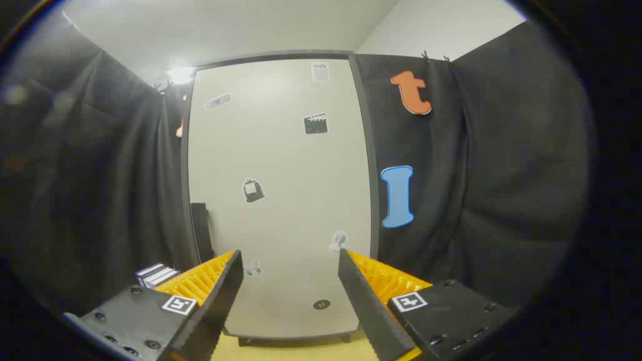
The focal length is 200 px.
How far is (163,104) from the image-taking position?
917 mm

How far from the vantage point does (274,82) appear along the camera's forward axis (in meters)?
0.368

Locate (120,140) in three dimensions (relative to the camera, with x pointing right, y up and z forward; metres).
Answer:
(-0.942, 0.209, 0.603)

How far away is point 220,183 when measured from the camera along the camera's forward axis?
35.2 centimetres

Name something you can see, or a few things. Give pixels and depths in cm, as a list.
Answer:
- dark upright strip (200, 229): 32.0 cm
- shoe cabinet (281, 188): 36.4 cm
- clapperboard sticker (315, 124): 37.3 cm

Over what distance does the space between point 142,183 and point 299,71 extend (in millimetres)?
1003

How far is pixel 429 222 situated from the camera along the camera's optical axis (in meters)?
0.747

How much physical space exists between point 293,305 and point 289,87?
0.528m

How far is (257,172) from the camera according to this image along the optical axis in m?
0.359

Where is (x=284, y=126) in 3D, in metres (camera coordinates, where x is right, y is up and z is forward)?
(-0.066, 0.115, 0.366)

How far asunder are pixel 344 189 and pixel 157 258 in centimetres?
108.8

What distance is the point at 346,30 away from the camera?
138.6 cm

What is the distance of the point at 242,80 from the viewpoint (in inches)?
14.16

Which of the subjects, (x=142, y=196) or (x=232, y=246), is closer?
(x=232, y=246)

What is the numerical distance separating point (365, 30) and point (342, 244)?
200.7cm

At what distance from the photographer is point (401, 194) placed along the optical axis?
75.5 cm

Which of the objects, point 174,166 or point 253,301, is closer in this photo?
point 253,301

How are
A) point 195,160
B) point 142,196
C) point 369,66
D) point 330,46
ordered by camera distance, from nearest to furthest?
point 195,160, point 142,196, point 369,66, point 330,46
